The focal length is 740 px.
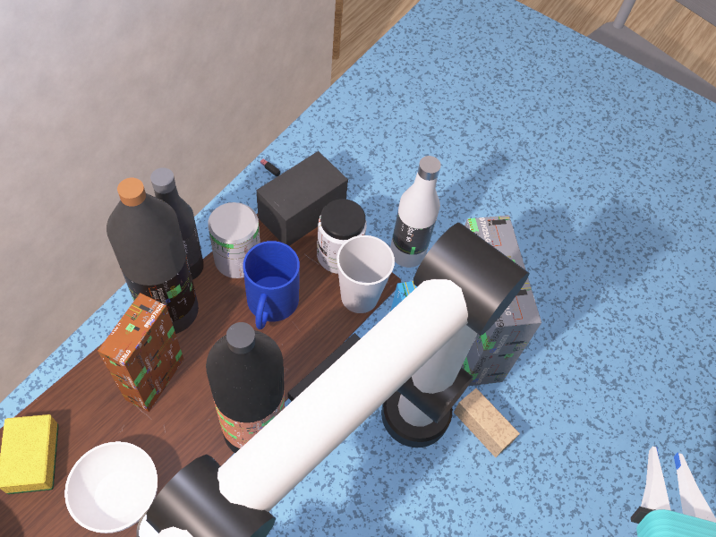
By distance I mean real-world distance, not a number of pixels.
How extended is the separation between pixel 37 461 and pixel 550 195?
2.991 feet

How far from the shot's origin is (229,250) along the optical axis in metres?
1.09

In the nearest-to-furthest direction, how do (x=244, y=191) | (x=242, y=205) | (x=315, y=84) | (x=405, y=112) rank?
1. (x=242, y=205)
2. (x=244, y=191)
3. (x=405, y=112)
4. (x=315, y=84)

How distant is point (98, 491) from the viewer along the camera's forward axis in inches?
38.60

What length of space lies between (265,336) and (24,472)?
1.273 feet

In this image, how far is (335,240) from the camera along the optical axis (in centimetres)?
109.8

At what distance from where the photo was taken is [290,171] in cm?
117.7

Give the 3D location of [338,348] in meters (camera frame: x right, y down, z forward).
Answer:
(-0.029, 0.119, 1.091)

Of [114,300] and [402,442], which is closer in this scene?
[402,442]

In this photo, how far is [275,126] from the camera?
78.64 inches

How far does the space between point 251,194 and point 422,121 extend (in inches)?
13.86

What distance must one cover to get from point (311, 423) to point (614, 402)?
2.088 feet

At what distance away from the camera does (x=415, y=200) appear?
1.06 m

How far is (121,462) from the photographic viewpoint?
3.258 feet

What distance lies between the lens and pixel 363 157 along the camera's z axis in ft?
4.29

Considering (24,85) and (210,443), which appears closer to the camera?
(210,443)

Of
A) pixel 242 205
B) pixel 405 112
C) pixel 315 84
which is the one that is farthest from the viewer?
pixel 315 84

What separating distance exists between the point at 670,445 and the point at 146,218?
31.71 inches

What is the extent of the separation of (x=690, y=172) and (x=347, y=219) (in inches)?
26.75

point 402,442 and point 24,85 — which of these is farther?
point 24,85

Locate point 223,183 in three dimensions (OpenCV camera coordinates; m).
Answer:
(-0.353, -0.221, 1.927)

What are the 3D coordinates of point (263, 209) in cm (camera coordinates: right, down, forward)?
(-15.1, -9.4, 118.0)

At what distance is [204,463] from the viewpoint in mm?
640
